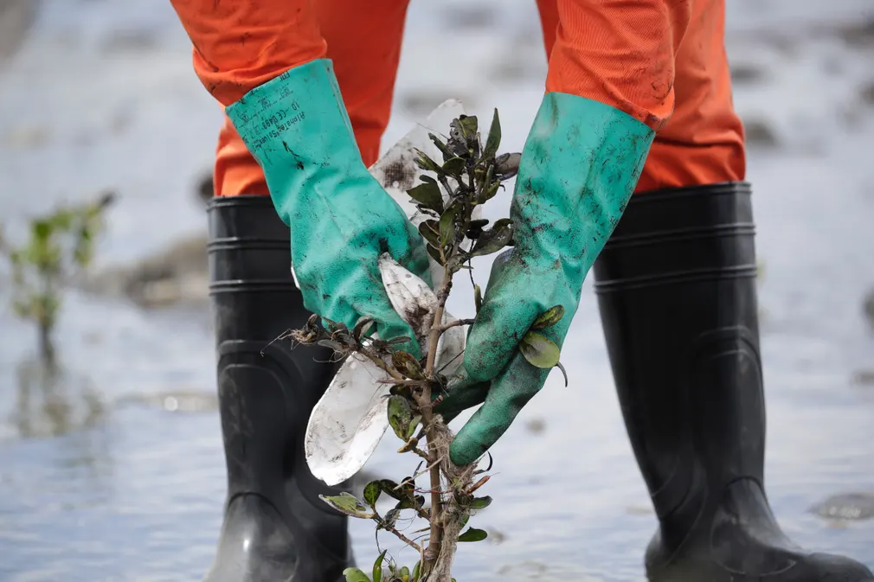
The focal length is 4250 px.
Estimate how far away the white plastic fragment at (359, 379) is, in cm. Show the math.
Endpoints: (449, 99), (357, 472)
Actual size ≈ 33.5 cm
Size in the image = √((449 − 357)² + (472 − 99)²) = 384 px
Depth = focal length × actual size / size in the image = 4250 × 33.5 / 384 = 370.8 cm
